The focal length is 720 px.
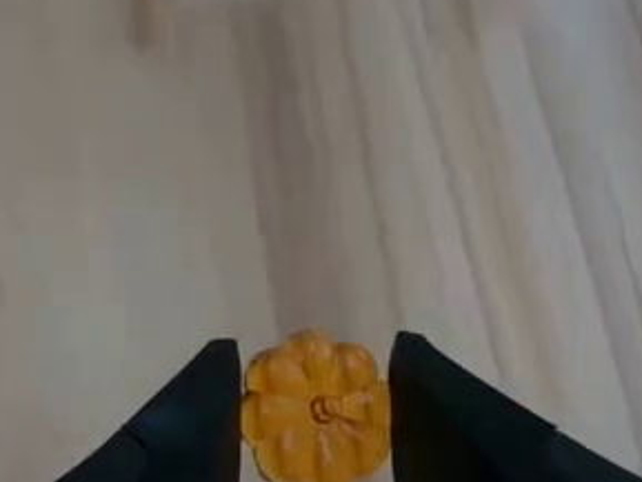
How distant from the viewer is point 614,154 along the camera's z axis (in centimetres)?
35.5

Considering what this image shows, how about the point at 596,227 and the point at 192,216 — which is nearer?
the point at 192,216

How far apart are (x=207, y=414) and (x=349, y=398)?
0.091ft

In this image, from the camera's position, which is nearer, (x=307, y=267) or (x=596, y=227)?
(x=307, y=267)

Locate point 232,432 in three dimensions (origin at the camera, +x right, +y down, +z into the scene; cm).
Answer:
(-1.1, 2.3, 8.7)

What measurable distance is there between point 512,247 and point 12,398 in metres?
0.21

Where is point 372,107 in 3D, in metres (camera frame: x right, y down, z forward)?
(0.021, -0.057, 0.319)

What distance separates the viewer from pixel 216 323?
270 mm

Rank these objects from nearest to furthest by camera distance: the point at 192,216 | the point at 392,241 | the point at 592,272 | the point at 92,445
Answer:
the point at 92,445, the point at 192,216, the point at 392,241, the point at 592,272

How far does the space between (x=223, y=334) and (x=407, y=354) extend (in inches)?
6.87

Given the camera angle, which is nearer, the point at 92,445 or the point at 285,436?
the point at 285,436

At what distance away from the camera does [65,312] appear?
0.25 m

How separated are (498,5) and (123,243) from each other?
214mm

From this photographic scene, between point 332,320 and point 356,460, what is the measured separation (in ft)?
0.60

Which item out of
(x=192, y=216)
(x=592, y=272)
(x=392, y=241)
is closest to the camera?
(x=192, y=216)

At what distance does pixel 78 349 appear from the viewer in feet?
0.82

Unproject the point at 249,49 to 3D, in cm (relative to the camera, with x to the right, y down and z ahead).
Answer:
(-3.1, -8.1, 30.8)

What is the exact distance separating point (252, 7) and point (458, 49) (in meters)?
0.10

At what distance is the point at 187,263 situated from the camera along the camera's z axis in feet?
0.90

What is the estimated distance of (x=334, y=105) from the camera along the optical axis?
313mm

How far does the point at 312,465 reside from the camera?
0.331ft

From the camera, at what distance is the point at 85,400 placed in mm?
247

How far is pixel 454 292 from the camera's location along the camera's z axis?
1.007 ft
